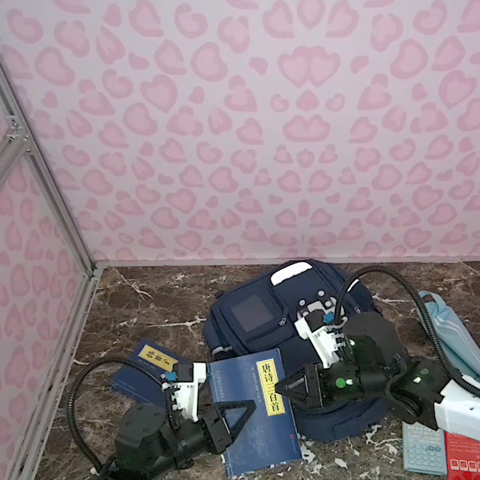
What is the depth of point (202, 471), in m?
0.876
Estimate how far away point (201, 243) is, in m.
1.224
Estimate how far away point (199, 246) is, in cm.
123.6
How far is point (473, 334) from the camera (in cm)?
106.6
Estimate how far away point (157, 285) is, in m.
1.192
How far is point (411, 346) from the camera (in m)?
1.056
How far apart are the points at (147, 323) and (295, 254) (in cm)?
44.1
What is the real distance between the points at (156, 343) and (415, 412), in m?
0.679
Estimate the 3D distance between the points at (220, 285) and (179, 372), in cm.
51.2
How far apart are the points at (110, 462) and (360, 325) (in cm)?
39.5
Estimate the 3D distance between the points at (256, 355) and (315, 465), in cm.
28.2
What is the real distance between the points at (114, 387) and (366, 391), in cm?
59.3
